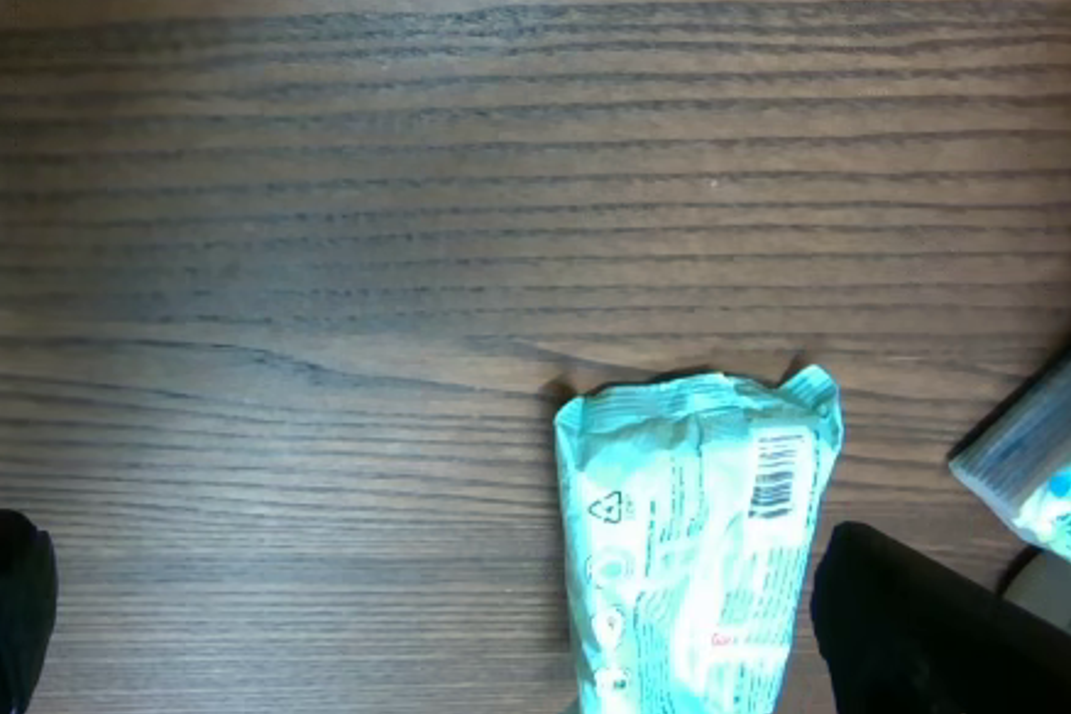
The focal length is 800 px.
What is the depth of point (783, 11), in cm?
17.4
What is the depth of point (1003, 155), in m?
0.200
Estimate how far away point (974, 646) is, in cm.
6.9
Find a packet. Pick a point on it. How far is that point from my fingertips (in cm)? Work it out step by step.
Where the fingertips would meet: pixel (414, 559), depth ≈ 9.5 cm
Packet: pixel (693, 534), depth ≈ 20.6 cm
Forward = object depth - fingertip depth = 20.6 - 9.5 = 11.1 cm
Right of the fingertips ≈ 7.1 cm
Down from the fingertips ≈ 3.3 cm
Total distance = √(forward² + right² + down²) = √(11.1² + 7.1² + 3.3²) = 13.6 cm
